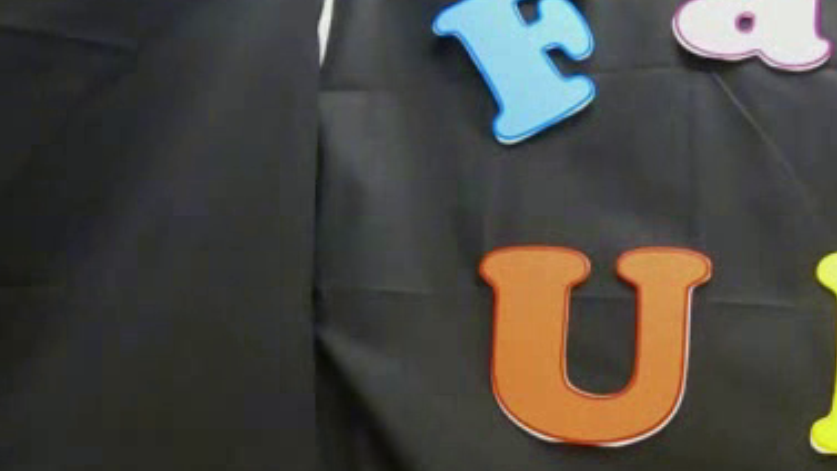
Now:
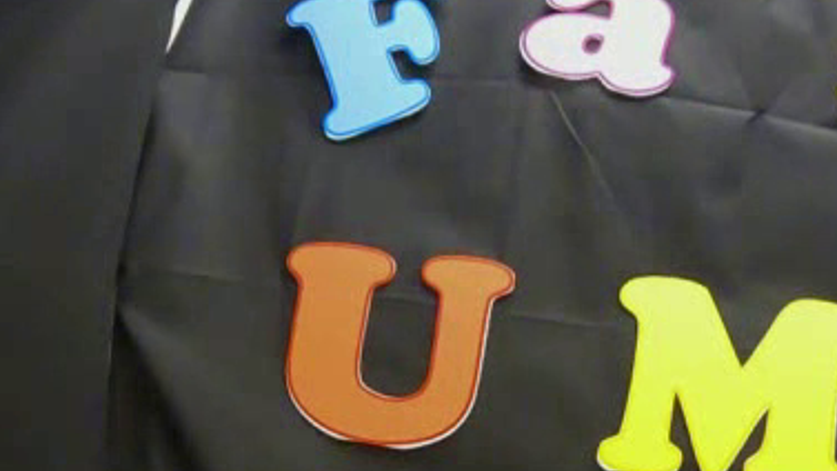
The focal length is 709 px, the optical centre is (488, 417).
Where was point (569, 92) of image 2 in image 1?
[732, 72]
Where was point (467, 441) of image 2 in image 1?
[680, 433]
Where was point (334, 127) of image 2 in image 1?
[504, 131]
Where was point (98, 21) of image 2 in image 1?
[241, 51]
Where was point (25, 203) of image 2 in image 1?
[205, 235]
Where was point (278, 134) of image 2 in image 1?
[449, 144]
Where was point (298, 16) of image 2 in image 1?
[444, 24]
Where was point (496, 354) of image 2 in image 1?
[699, 343]
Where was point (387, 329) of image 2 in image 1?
[588, 328]
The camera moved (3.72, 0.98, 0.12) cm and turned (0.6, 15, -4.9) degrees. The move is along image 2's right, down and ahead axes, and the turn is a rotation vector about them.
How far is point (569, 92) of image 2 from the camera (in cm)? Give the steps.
Match in image 1: (732, 72)
Lens distortion: too large to triangulate
Depth ~ 87.9 cm
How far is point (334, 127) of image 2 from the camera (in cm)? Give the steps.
Match in image 1: (504, 131)
Lens distortion: too large to triangulate
Depth ~ 90.2 cm
